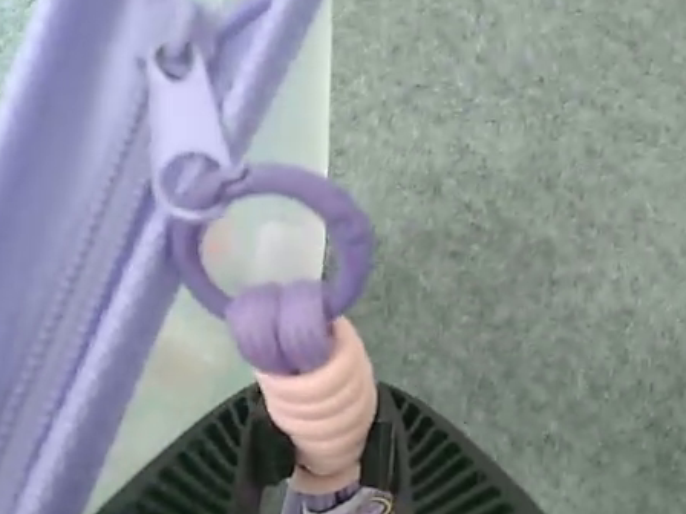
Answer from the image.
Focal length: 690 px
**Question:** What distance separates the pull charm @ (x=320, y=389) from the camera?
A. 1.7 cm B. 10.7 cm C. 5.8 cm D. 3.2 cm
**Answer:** B.

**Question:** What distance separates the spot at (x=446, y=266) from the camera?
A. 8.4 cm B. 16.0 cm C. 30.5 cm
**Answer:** C.

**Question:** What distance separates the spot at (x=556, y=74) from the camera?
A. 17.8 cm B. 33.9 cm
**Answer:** B.

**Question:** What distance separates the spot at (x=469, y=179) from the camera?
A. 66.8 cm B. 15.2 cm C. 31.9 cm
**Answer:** C.

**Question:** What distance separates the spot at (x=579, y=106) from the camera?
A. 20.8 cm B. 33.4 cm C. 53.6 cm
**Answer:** B.

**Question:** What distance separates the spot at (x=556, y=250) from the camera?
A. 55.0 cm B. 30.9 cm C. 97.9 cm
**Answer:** B.

